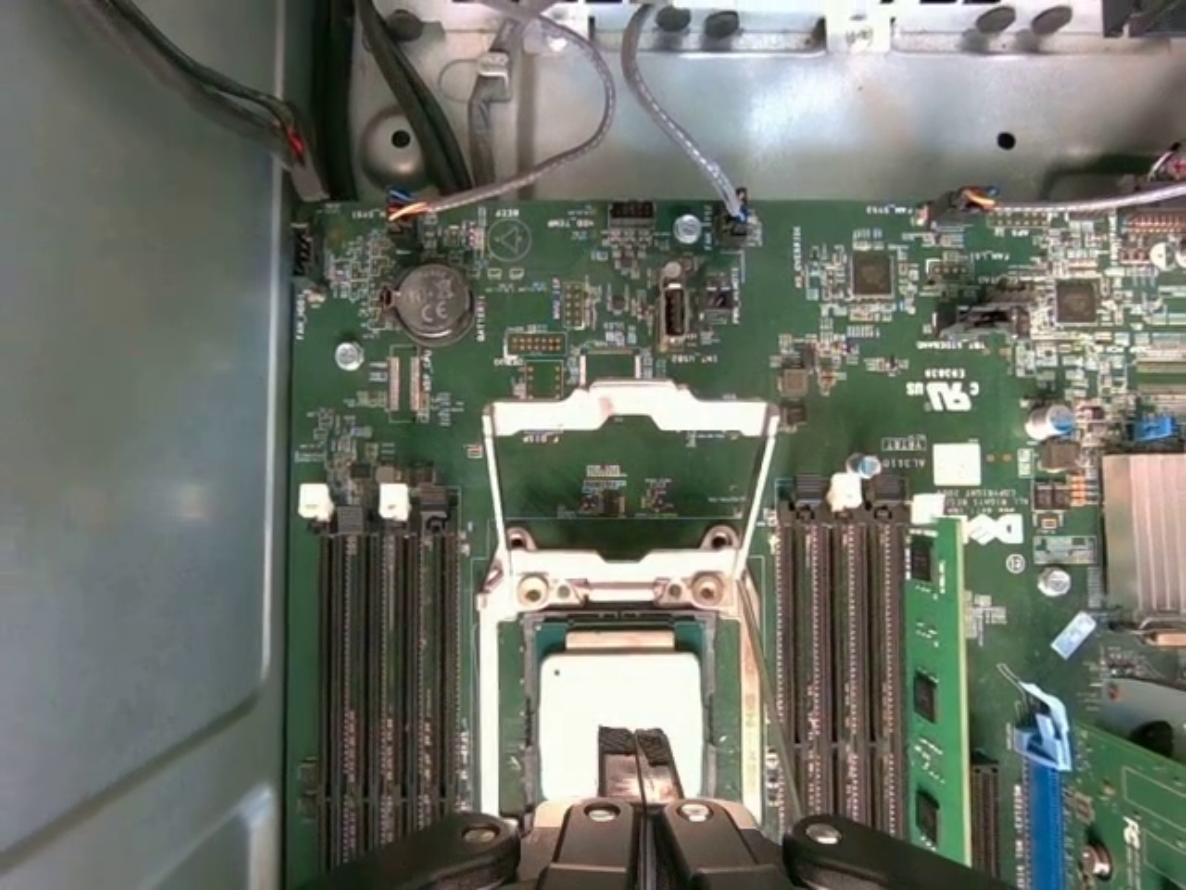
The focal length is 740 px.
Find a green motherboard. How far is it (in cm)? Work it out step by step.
Pixel: (949, 371)
Opposite edges: (289, 542), (1104, 546)
Size in the image = √((1104 - 289)² + (546 - 542)²) = 815 px
Physical size ≈ 22.6 cm
Distance from the camera = focal length × physical size / size in the image = 740 × 22.6 / 815 = 20.5 cm
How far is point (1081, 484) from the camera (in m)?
0.202
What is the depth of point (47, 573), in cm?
11.4
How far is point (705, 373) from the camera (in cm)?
20.4
